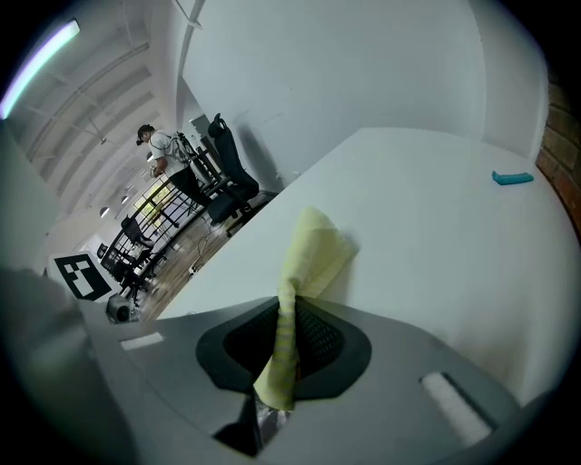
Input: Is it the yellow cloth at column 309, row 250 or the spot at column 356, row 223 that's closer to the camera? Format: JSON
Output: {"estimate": "yellow cloth at column 309, row 250"}
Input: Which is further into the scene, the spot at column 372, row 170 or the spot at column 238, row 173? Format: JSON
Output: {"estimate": "spot at column 238, row 173"}
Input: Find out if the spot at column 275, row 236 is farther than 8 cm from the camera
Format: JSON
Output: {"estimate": true}
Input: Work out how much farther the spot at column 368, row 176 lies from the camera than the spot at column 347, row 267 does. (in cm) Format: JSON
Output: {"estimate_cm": 7.5}
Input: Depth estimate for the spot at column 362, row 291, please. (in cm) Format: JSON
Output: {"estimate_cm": 10.5}
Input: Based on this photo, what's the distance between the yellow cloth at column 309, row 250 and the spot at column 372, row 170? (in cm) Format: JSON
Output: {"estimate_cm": 19.9}
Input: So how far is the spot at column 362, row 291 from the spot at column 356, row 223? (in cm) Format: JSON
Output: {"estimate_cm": 7.9}
